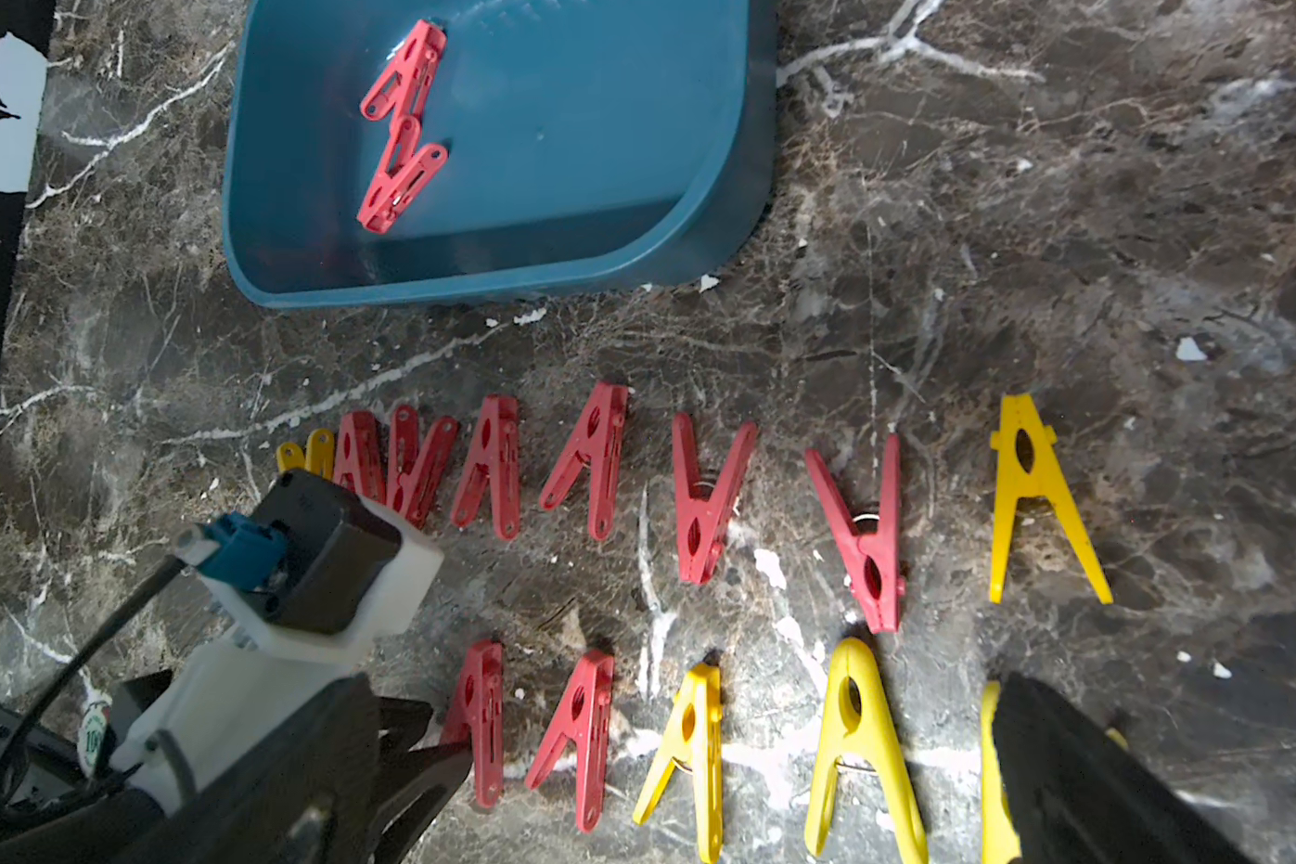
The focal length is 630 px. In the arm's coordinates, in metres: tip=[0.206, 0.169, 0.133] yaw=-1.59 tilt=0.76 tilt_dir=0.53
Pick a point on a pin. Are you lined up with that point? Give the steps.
Pin: pixel (1021, 482)
Spot straight below the gripper: (848, 577)
Gap right in the picture ≈ 0.049 m
Gap up in the picture ≈ 0.028 m
Picture right, in the arm's axes = (cos(yaw), sin(yaw)) = (cos(-1.59), sin(-1.59)) = (-0.019, -1.000)
Picture up, in the arm's axes = (-sin(yaw), cos(yaw)) = (1.000, -0.019)
Move = gap right · picture right + gap up · picture up = 0.049 · (-0.019, -1.000) + 0.028 · (1.000, -0.019) = (0.027, -0.050) m
New position = tip + move = (0.206, 0.169) + (0.027, -0.050) = (0.233, 0.119) m
Length of the move = √(0.027² + (-0.050)²) = 0.057 m
Lined up (within 0.02 m)? 0.057 ≥ 0.02, so no
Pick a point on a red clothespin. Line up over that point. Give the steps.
Red clothespin: pixel (595, 447)
Spot straight below the gripper: (848, 577)
Gap right in the picture ≈ -0.095 m
Gap up in the picture ≈ 0.036 m
Picture right, in the arm's axes = (cos(yaw), sin(yaw)) = (cos(-1.59), sin(-1.59)) = (-0.019, -1.000)
Picture up, in the arm's axes = (-sin(yaw), cos(yaw)) = (1.000, -0.019)
Move = gap right · picture right + gap up · picture up = -0.095 · (-0.019, -1.000) + 0.036 · (1.000, -0.019) = (0.038, 0.094) m
New position = tip + move = (0.206, 0.169) + (0.038, 0.094) = (0.244, 0.263) m
Length of the move = √(0.038² + 0.094²) = 0.101 m
Lined up before moving (within 0.02 m)? 0.101 ≥ 0.02, so no
